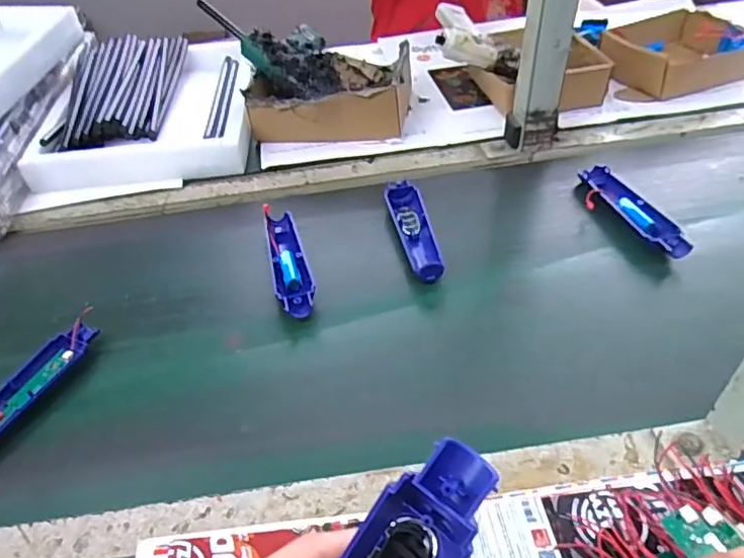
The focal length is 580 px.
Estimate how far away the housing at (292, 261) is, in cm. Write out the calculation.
Edges: (268, 205), (290, 317)
Physical span ≈ 12.2 cm
Span in the image = √((290 - 268)² + (317 - 205)²) = 114 px
Distance = focal length × physical span / span in the image = 580 × 12.2 / 114 = 62.1 cm
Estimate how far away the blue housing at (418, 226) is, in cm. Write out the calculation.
Edges: (397, 182), (431, 283)
Physical span ≈ 11.8 cm
Span in the image = √((431 - 397)² + (283 - 182)²) = 107 px
Distance = focal length × physical span / span in the image = 580 × 11.8 / 107 = 64.0 cm
